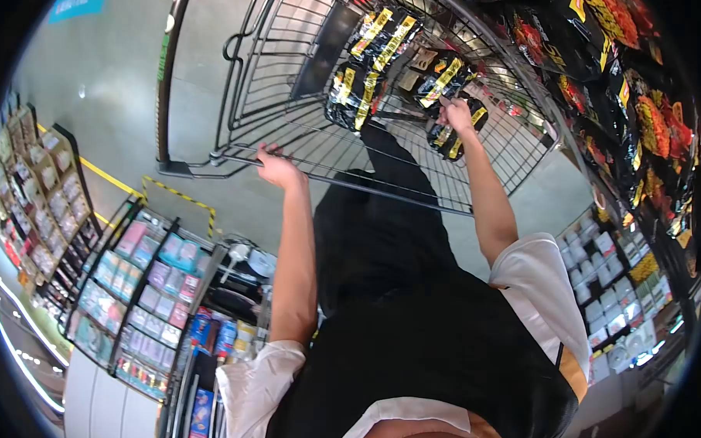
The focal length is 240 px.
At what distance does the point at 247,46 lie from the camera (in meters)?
0.270

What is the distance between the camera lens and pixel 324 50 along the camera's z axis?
47.7cm

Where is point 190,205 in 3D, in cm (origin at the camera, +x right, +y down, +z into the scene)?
(-131.8, -11.4, 164.3)

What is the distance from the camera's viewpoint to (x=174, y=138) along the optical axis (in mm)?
1484

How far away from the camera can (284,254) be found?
1.258 feet

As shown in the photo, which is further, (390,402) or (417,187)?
(417,187)

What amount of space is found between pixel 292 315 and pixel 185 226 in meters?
2.067

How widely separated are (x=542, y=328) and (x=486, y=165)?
338 mm

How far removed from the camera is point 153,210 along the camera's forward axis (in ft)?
5.541

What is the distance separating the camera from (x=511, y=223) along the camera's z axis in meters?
0.348

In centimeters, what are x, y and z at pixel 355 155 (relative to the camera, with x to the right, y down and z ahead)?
(3.5, -41.4, 152.7)

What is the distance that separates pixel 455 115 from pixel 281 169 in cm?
39.0

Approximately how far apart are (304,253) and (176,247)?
194.6 centimetres

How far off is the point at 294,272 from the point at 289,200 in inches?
5.10

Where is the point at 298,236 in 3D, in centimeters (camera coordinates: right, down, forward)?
(-8.8, 2.9, 39.6)

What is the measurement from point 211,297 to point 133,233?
1.016 m

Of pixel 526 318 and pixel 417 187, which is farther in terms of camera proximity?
pixel 417 187

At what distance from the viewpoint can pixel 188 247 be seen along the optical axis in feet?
5.718

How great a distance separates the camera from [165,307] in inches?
50.55

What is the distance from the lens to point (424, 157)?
4.134ft
